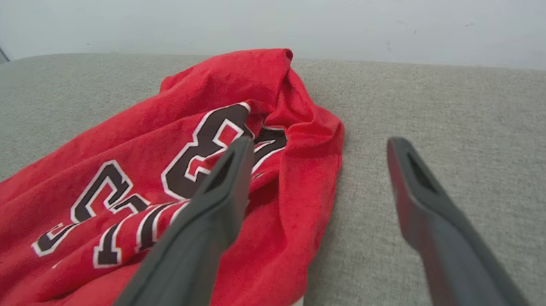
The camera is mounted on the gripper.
<question>Could you check if the point at (303,129) is closer to the camera than 10 centimetres? Return JSON.</question>
<answer>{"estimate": false}</answer>
<question>Is the point at (125,206) set back farther from the camera than the point at (43,17)? Return JSON.</question>
<answer>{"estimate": false}</answer>
<question>Which sits closer to the camera, the point at (348,51) or the point at (129,210), in this frame? Return JSON.</question>
<answer>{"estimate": "point at (129,210)"}</answer>
<question>what depth is the point at (211,258) at
In cm, please. Return JSON.</question>
<answer>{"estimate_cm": 7.9}</answer>
<question>For this image, determine the depth of the point at (250,296). In cm, please. Return JSON.</question>
<answer>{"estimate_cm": 14.5}</answer>
<question>Roughly how far is the point at (43,17) from the point at (303,129) in the actual scene in cm? Return JSON.</question>
<answer>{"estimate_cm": 77.8}</answer>
